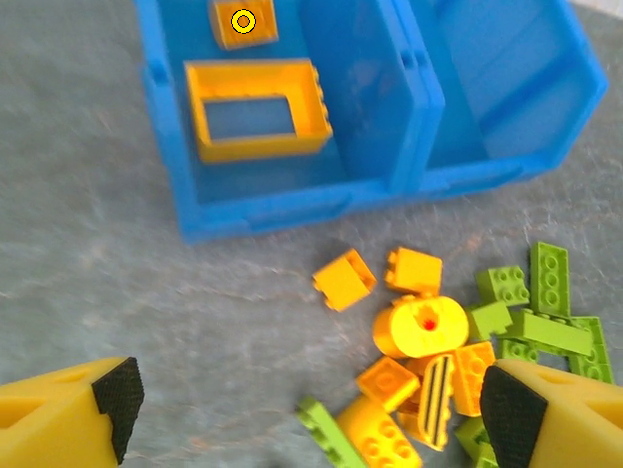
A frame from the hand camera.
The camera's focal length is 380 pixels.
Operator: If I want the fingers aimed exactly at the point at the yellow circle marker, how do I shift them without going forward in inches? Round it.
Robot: The move is 2 inches left and 4 inches up.
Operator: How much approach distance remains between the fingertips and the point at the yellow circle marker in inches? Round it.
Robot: 11 inches.
